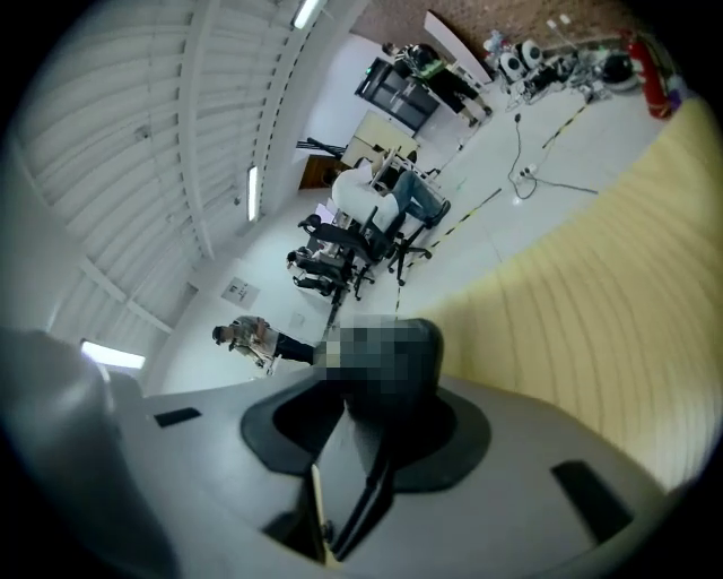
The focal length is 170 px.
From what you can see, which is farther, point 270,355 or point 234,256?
point 234,256

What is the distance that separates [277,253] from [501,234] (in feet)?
13.130

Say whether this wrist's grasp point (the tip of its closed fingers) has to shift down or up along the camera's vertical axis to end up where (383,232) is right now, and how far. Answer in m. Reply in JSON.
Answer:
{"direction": "up", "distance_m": 0.494}

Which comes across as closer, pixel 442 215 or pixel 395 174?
pixel 442 215

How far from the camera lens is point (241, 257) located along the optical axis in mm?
3158

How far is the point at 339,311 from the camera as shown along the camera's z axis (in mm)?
3447

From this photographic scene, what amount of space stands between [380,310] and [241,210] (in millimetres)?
3724

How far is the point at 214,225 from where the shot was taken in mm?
2488

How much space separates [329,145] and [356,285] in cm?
599.1

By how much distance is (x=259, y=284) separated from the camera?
3116mm

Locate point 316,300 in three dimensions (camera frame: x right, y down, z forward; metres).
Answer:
(-1.014, 0.325, 3.625)

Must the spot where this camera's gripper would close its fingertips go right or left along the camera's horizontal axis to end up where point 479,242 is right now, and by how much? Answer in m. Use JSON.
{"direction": "right", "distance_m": 0.782}

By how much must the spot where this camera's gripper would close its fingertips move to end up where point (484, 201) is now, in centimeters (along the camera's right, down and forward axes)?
(93.5, -69.6, 97.0)

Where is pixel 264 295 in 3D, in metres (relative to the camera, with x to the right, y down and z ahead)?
(-1.936, 0.205, 3.076)

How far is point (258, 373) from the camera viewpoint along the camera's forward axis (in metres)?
2.421

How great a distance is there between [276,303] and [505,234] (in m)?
3.503

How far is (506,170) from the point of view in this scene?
3.064 feet

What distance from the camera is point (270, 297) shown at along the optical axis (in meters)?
3.113

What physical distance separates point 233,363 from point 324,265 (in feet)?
7.492

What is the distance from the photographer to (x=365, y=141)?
4.125 meters

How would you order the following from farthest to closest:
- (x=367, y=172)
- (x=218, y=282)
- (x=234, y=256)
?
(x=234, y=256) > (x=218, y=282) > (x=367, y=172)

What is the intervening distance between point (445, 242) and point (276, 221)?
4.283 m

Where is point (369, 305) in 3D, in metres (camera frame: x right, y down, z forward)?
(0.083, 0.265, 2.176)

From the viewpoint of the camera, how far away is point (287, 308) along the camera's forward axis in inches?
125.99

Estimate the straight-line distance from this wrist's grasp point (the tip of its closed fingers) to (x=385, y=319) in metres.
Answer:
1.603

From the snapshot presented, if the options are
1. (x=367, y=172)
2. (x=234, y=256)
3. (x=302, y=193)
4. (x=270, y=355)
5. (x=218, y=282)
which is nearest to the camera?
(x=367, y=172)

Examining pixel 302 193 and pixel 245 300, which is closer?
pixel 245 300
